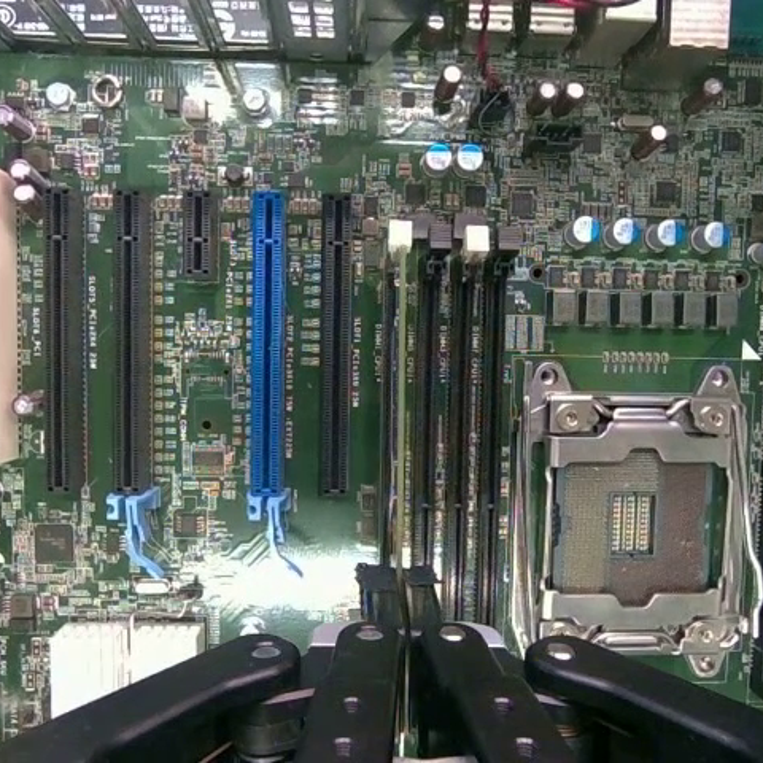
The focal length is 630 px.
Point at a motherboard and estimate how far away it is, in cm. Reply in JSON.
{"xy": [244, 329], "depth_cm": 19.5}
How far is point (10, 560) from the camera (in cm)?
19.5
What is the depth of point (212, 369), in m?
0.20
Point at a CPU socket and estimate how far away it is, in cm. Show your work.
Pixel: (633, 544)
Endpoints: (512, 517), (751, 522)
Size in the image = √((751 - 512)² + (522 - 517)²) = 239 px
Real size ≈ 7.8 cm
Distance from the camera = focal length · real size / size in the image = 630 · 7.8 / 239 = 20.6 cm
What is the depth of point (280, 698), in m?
0.09
